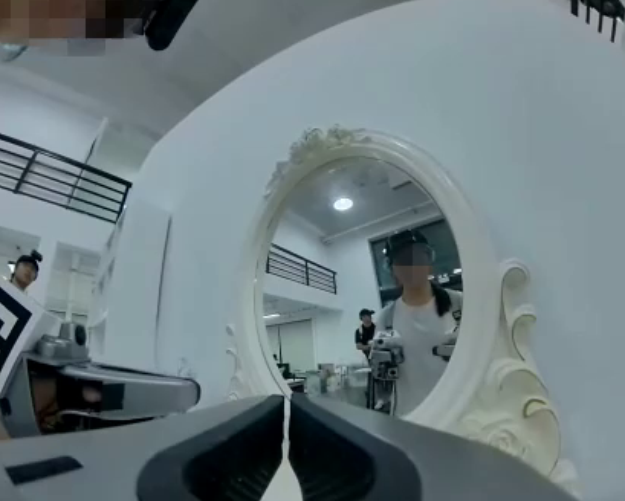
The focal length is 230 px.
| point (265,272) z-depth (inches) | 23.6 |
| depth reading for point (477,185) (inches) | 13.6 |
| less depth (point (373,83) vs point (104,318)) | point (373,83) |
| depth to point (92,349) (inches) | 40.0 |
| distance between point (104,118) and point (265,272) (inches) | 206.3 |
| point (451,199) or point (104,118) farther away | point (104,118) |
